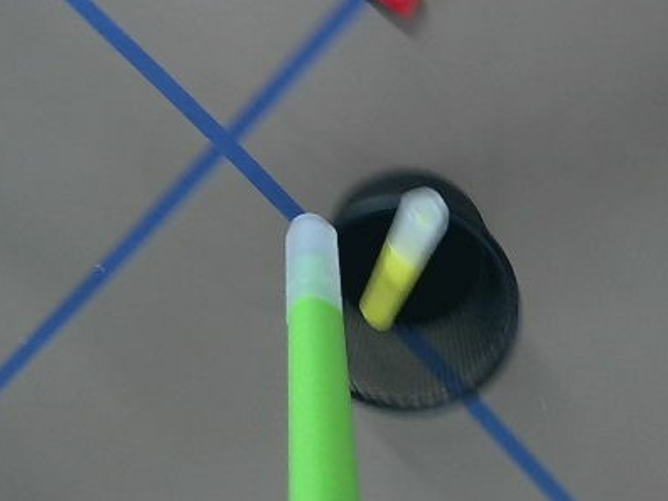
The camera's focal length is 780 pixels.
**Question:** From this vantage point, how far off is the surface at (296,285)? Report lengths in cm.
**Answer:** about 19.4 centimetres

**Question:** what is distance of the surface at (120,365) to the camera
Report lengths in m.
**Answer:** about 0.451 metres

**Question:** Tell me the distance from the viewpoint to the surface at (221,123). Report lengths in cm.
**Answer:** about 41.8 centimetres

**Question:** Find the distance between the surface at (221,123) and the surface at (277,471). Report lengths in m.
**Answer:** about 0.199 metres

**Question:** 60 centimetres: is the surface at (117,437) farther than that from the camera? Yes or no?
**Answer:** no

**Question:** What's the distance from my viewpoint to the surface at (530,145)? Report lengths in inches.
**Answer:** about 15.6 inches

